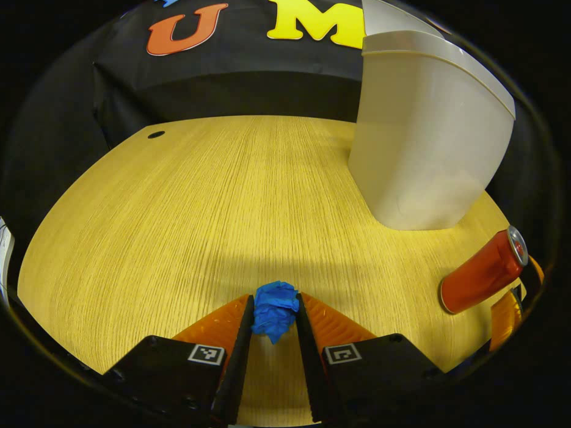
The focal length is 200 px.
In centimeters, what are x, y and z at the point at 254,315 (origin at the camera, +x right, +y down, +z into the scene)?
(-2.0, 7.8, 11.4)

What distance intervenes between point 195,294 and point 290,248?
119mm

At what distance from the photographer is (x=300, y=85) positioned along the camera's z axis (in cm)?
54.1

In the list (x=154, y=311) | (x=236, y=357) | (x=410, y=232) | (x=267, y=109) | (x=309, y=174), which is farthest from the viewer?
(x=267, y=109)

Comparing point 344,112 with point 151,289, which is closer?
point 151,289

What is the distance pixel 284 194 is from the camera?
11.27 inches

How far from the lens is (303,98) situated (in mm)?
581

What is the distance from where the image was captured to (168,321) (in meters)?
0.141

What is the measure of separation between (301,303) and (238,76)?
0.724 meters

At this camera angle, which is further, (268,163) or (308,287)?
(268,163)

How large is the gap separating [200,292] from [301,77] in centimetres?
72.9

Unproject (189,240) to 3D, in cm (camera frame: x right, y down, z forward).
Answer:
(-11.6, 3.6, 21.5)

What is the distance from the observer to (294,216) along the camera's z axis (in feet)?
0.833

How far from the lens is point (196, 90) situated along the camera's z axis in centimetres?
50.4

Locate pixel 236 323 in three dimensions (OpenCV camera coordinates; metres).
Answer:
(-0.027, 0.070, 0.091)

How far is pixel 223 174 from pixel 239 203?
0.089 m

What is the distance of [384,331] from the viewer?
145mm

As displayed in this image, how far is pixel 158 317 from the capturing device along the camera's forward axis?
14.1 centimetres

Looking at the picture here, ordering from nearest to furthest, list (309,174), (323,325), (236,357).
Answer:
1. (236,357)
2. (323,325)
3. (309,174)

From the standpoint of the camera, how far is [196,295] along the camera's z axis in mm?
167

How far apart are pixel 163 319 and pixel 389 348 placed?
197mm

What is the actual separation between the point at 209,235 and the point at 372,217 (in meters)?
0.221

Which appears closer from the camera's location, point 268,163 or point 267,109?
point 268,163
